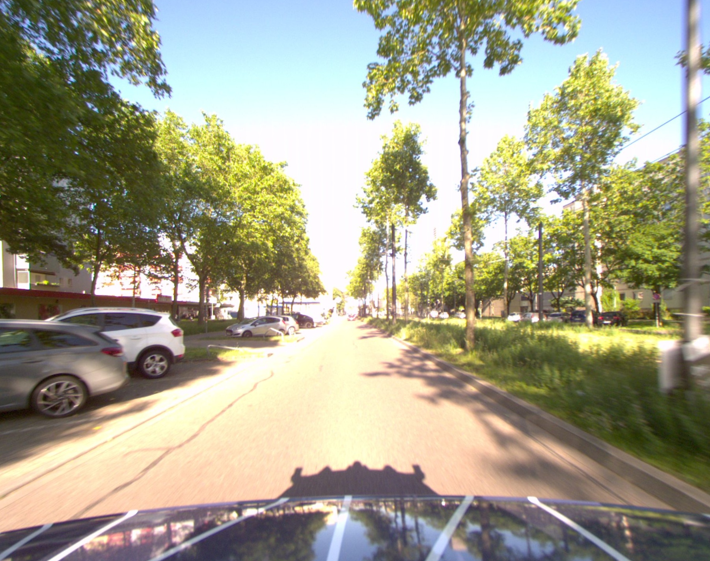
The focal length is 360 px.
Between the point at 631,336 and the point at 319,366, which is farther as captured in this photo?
the point at 631,336

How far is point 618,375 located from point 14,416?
10324 millimetres

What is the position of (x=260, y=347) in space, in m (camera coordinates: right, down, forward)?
(-4.60, 3.27, 17.07)

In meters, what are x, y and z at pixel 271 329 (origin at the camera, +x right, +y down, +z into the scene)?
(-4.81, 2.84, 20.33)

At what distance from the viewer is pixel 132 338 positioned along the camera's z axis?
813cm

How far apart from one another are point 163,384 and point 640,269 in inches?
1329

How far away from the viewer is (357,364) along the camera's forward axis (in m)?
11.2

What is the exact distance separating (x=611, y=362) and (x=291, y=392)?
6.60m

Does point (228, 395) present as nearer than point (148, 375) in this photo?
Yes

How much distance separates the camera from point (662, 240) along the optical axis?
95.1 ft

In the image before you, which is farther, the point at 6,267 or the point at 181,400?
the point at 6,267

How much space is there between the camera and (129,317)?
8292 mm

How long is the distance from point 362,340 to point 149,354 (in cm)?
1306

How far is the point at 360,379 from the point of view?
8768 mm

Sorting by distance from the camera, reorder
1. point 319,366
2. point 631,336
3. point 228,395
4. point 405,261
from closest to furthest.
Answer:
1. point 228,395
2. point 319,366
3. point 631,336
4. point 405,261

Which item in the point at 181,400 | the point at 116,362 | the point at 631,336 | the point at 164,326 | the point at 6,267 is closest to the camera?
the point at 116,362

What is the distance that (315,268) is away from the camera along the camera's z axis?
68.7 m

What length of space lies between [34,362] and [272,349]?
11915 mm

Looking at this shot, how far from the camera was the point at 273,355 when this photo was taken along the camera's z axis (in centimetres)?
1436

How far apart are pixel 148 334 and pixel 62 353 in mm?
3100

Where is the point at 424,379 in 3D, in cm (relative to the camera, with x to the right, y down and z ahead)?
(166, 238, 842)

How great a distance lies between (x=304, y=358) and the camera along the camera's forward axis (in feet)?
43.8

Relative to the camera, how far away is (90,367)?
18.0 feet
